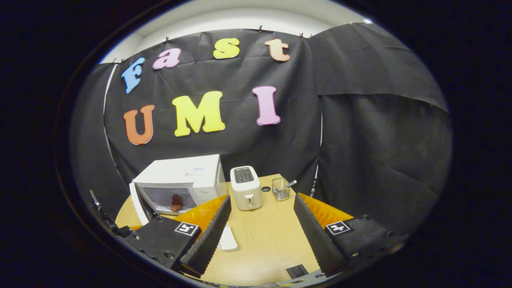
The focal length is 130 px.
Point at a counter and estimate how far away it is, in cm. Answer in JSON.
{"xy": [264, 236], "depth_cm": 39.1}
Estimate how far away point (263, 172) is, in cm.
96.9
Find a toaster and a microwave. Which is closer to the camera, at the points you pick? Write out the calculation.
Toaster: pixel (246, 188), depth ≈ 50.4 cm
Microwave: pixel (181, 185), depth ≈ 39.1 cm
Comparison: 39.1 < 50.4
Closer: microwave
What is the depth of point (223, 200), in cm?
12.9
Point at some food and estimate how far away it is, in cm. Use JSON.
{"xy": [176, 202], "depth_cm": 49.3}
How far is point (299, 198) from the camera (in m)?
0.123
